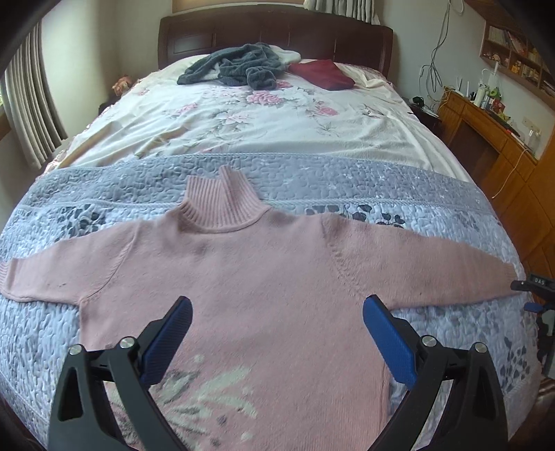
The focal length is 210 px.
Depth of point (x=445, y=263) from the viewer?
The distance from the camera to point (x=445, y=263) is 30.0 cm.
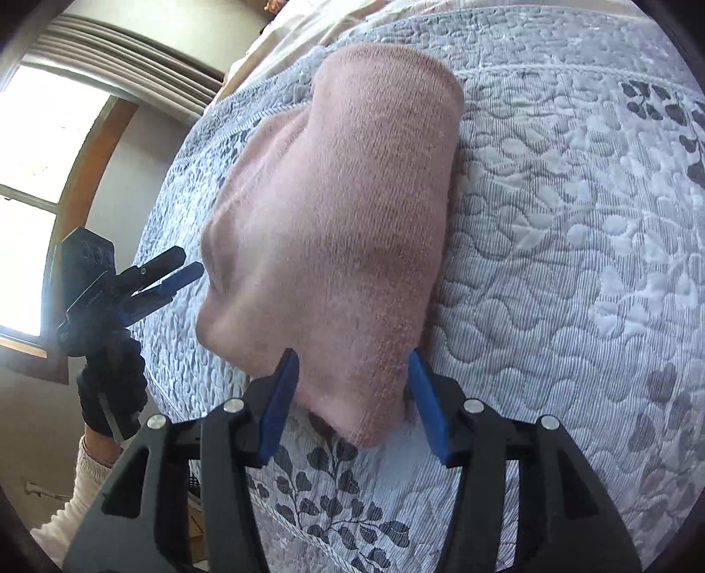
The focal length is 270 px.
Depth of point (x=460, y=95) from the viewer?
The distance from the camera to point (x=460, y=95) is 14.4 cm.
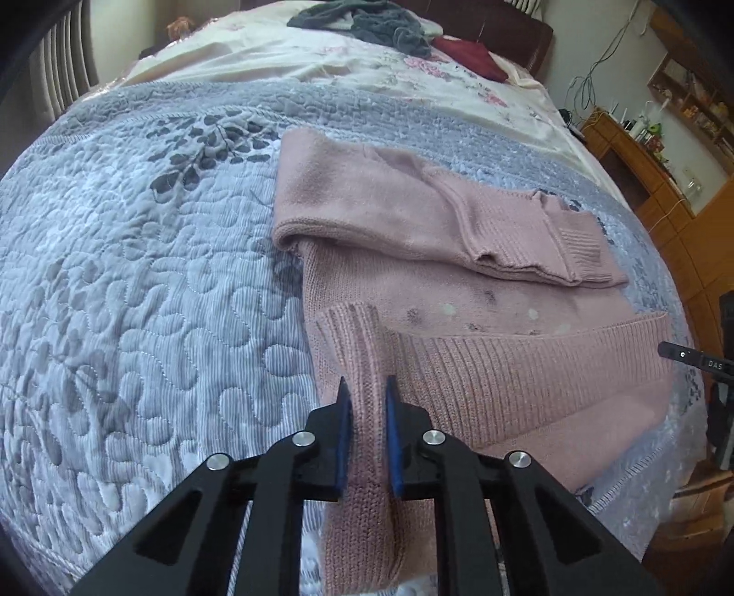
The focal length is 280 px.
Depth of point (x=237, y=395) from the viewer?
The distance from the camera to point (x=237, y=395) is 14.0 cm.
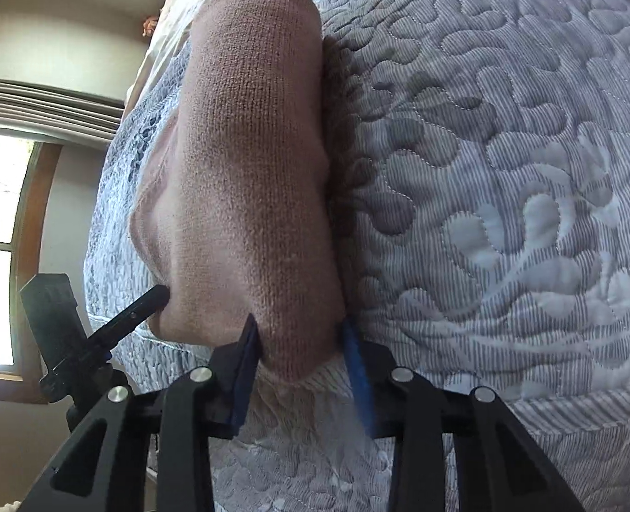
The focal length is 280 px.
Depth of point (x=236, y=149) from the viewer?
The distance from the camera to point (x=236, y=149) is 10.7 cm.
